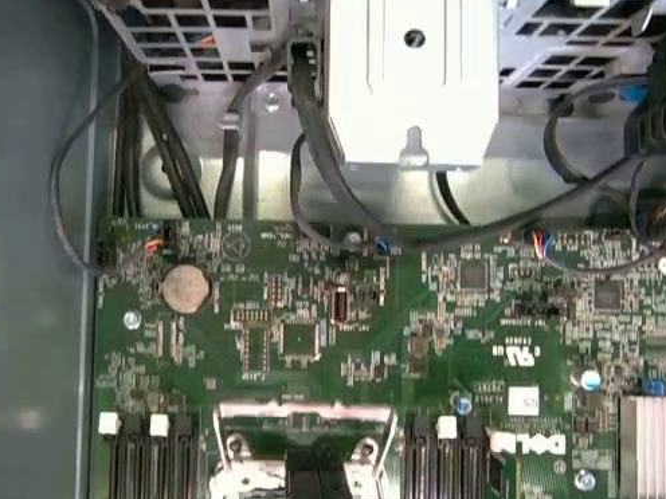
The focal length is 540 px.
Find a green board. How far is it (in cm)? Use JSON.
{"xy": [292, 319], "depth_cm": 22.9}
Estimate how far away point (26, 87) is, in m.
0.17
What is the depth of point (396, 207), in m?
0.24
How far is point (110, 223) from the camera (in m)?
0.23
